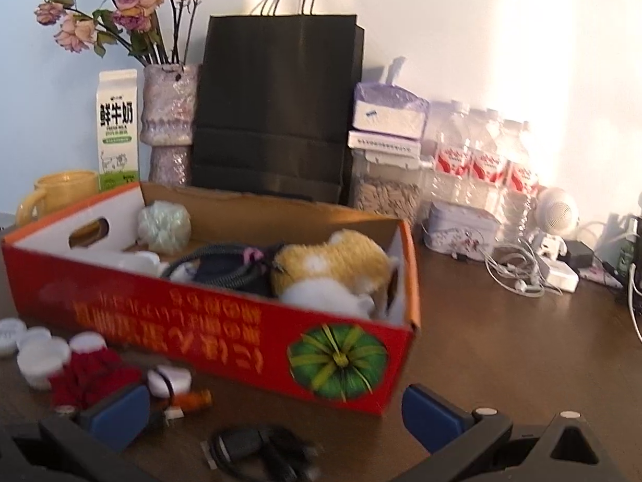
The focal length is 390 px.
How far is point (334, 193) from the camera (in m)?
0.566
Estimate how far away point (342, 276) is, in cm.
30.1
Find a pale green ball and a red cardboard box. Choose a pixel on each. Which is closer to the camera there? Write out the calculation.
Pale green ball: at (164, 226), depth ~ 41.5 cm
Red cardboard box: at (182, 320), depth ~ 24.3 cm
Compare the depths: 24.3 < 41.5
Closer to the camera: red cardboard box
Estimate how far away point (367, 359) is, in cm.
21.9
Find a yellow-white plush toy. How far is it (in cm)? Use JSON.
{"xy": [328, 263], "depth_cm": 30.4}
